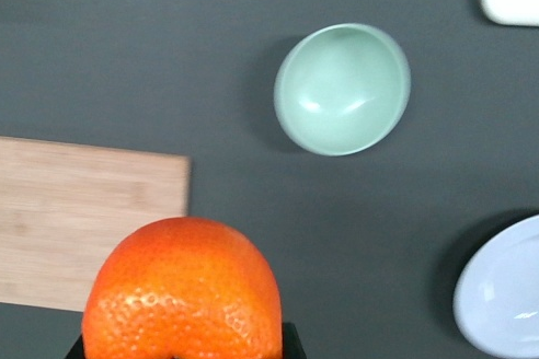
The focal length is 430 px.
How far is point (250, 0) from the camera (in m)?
0.463
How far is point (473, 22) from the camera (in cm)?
46.2
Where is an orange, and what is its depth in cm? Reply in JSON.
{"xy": [182, 326], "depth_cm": 11.9}
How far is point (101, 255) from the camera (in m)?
0.567
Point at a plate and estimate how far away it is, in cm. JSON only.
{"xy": [511, 289], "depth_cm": 55.9}
